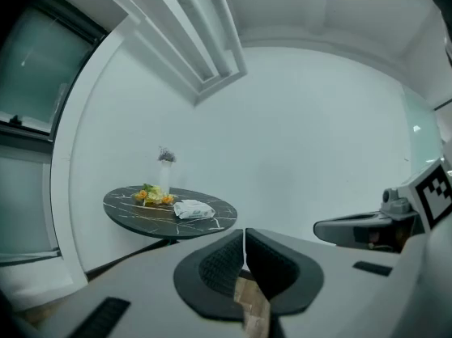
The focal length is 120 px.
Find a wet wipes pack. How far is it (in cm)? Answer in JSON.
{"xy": [194, 208], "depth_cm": 53.5}
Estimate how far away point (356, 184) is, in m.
0.784
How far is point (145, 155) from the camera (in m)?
0.810
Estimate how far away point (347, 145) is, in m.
0.814
